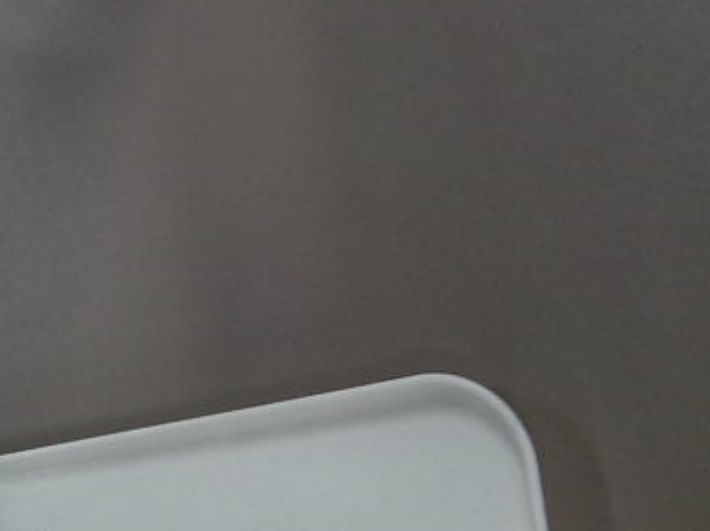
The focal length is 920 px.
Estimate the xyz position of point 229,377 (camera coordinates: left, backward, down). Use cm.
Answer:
(5.0, -36.1, 4.5)

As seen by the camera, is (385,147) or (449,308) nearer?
(449,308)

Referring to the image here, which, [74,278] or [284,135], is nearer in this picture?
[284,135]

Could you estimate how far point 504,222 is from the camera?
1.064 feet

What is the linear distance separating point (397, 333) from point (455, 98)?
8.8 centimetres

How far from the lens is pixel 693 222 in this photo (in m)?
0.297

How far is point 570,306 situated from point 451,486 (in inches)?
2.82

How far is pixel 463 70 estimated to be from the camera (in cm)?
34.3

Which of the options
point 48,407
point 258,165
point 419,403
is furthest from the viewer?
point 48,407

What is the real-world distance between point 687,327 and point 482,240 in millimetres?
72

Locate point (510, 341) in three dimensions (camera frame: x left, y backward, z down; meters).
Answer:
(-0.052, -0.314, 0.026)

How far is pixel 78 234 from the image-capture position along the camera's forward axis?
414 mm

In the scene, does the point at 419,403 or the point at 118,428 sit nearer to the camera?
the point at 419,403

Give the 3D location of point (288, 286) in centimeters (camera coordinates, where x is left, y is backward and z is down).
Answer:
(2.6, -35.8, 0.8)

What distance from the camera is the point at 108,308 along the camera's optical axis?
39.7cm

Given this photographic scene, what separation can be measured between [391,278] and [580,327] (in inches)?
2.74

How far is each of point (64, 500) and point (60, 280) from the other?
0.331 feet

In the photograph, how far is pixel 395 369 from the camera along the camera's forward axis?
33.1 centimetres

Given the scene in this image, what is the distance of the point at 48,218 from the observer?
16.72 inches

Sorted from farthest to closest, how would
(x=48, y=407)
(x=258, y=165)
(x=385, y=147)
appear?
(x=48, y=407)
(x=258, y=165)
(x=385, y=147)

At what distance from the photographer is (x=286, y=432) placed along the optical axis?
1.123 ft

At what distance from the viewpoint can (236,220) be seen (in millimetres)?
375

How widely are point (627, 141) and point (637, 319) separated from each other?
0.193 feet
